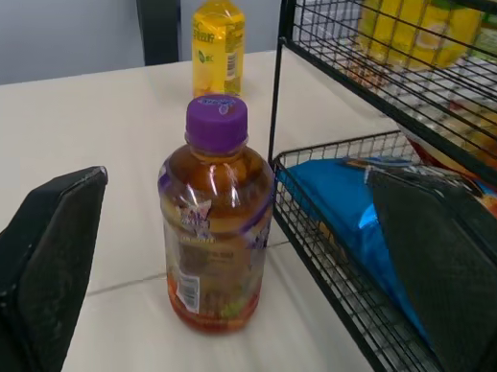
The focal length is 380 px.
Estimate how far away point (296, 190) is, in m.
0.279
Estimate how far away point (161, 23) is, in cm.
70.7
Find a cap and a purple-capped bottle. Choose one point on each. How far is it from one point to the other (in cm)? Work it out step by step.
Cap: pixel (216, 125), depth ~ 16.9 cm
Purple-capped bottle: pixel (216, 182), depth ~ 18.1 cm
Offset across the image ~ 2.7 cm
Depth offset = 18.1 - 16.9 = 1.2 cm
Total distance = sqrt(offset across the image**2 + depth offset**2) = sqrt(2.7**2 + 1.2**2) = 3.0 cm
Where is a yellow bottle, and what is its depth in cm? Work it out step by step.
Pixel: (218, 24)
Opposite edges: (193, 35), (243, 37)
Apparent span = sqrt((243 - 193)**2 + (37 - 35)**2) = 50 px
Physical span ~ 5.7 cm
Depth = focal length * physical span / apparent span = 380 * 5.7 / 50 = 43.3 cm
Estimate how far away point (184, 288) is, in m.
0.218
